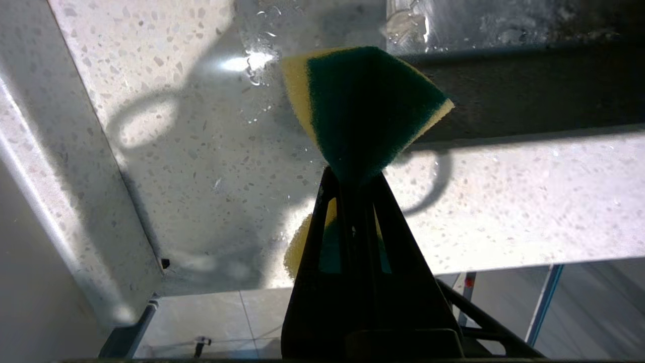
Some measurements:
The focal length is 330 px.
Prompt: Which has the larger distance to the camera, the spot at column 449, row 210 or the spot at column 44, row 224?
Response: the spot at column 449, row 210

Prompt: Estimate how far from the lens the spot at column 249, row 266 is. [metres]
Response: 0.232 m

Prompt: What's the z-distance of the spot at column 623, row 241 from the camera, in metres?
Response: 0.227 m

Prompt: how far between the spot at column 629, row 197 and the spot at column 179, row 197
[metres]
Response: 0.288 m

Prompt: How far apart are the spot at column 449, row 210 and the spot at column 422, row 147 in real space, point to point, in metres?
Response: 0.048 m

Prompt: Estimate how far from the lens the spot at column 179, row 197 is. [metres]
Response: 0.204 m

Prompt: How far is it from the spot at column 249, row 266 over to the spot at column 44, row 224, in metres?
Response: 0.118 m

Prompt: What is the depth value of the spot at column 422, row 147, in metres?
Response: 0.195 m

